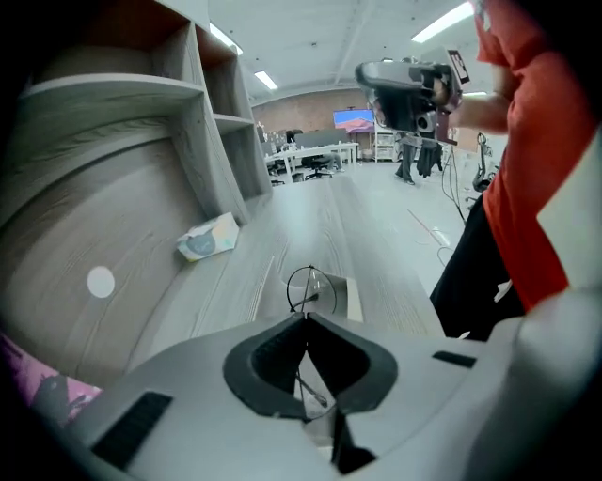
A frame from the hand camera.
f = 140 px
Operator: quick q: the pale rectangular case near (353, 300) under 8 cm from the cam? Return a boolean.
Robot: False
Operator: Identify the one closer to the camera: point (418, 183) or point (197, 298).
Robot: Point (197, 298)
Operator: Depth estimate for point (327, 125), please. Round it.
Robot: 323 cm
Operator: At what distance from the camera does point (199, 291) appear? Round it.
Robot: 21 cm
